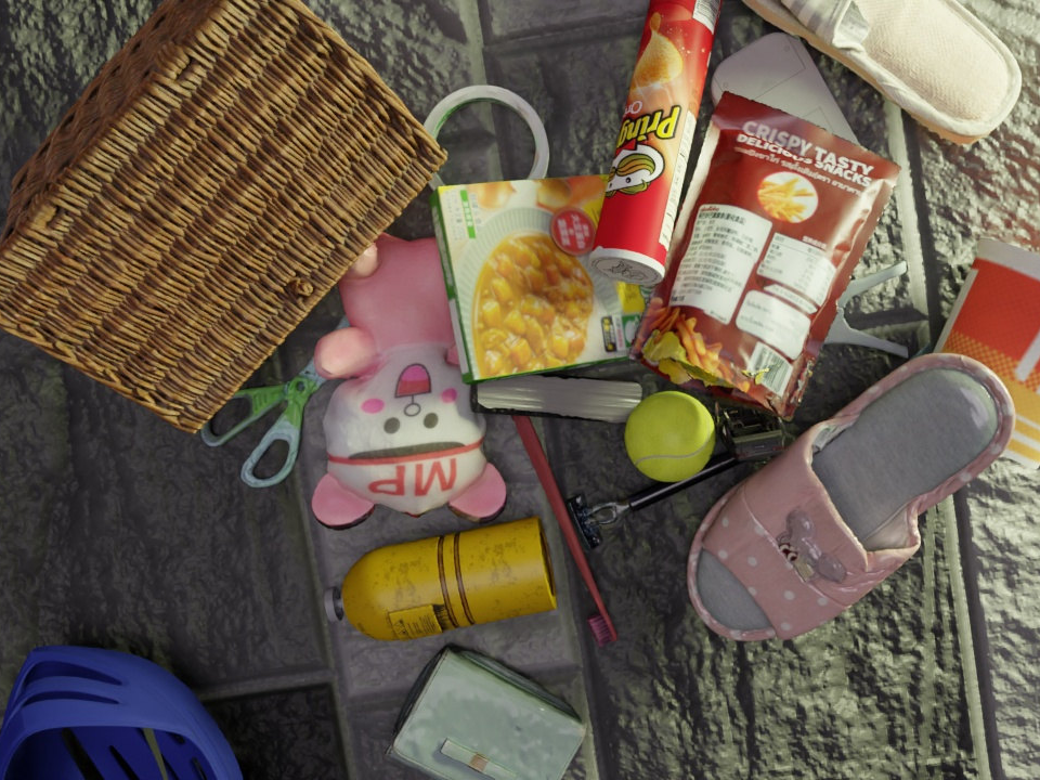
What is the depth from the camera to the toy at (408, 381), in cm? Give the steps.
Edges: (408, 240), (410, 516)
Actual size across the view ≈ 19.6 cm
Apparent size = √((410 - 408)² + (516 - 240)²) = 276 px
Focal length ≈ 990 px
Distance from the camera = focal length × actual size / apparent size = 990 × 19.6 / 276 = 70.3 cm
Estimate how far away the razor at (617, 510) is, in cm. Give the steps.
Edges: (580, 537), (726, 451)
Actual size across the view ≈ 12.6 cm
Apparent size = √((726 - 580)² + (537 - 451)²) = 169 px
Distance from the camera = focal length × actual size / apparent size = 990 × 12.6 / 169 = 73.8 cm
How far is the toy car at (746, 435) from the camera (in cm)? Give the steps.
Edges: (718, 431), (785, 431)
Actual size across the view ≈ 4.8 cm
Apparent size = 785 - 718 = 67 px
Distance from the camera = focal length × actual size / apparent size = 990 × 4.8 / 67 = 70.9 cm
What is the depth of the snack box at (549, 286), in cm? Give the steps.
Edges: (523, 179), (558, 372)
Actual size across the view ≈ 13.6 cm
Apparent size = √((558 - 523)² + (372 - 179)²) = 196 px
Distance from the camera = focal length × actual size / apparent size = 990 × 13.6 / 196 = 68.7 cm
